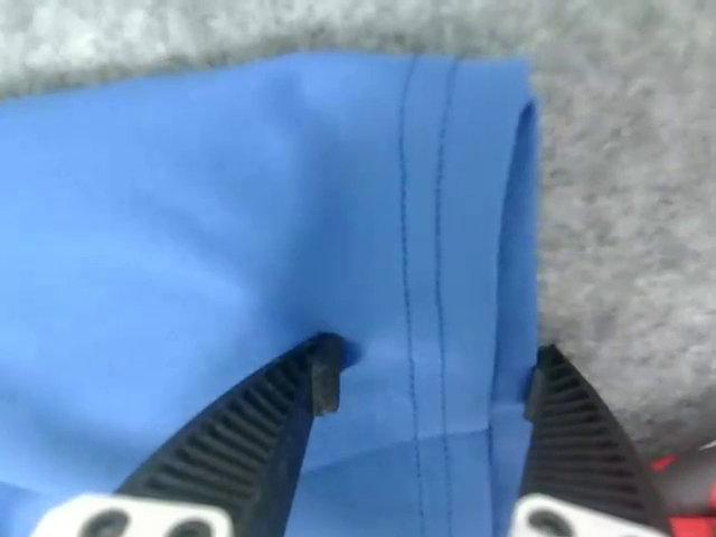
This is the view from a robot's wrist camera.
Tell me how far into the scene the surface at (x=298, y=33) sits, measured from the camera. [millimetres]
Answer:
Somewhere near 84 millimetres.
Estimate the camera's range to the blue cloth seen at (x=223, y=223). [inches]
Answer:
3.9 inches, roughly.
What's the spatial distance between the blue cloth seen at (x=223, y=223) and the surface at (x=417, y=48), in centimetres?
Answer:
Looks like 4.8 centimetres.
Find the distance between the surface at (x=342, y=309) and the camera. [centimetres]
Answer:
I'd estimate 10.8 centimetres.
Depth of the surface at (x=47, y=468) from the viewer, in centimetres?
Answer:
Looks like 13.1 centimetres.
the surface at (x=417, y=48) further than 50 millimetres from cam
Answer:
Yes.
